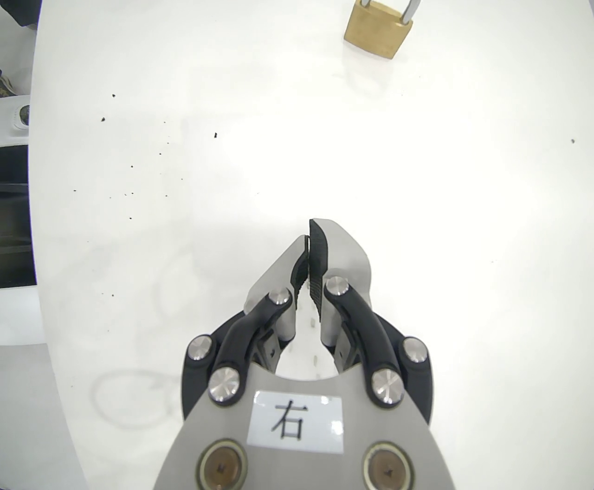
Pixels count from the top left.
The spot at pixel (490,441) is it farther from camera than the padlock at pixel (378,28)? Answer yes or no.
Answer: Yes.
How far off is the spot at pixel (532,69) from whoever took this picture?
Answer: Around 18.9 cm.
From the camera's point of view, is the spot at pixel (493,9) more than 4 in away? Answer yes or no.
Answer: Yes.
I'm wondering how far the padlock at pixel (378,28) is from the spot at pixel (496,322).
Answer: Around 25.9 cm.
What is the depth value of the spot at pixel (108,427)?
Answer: Around 15.9 cm.
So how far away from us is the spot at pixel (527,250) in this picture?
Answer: Around 18.8 cm.
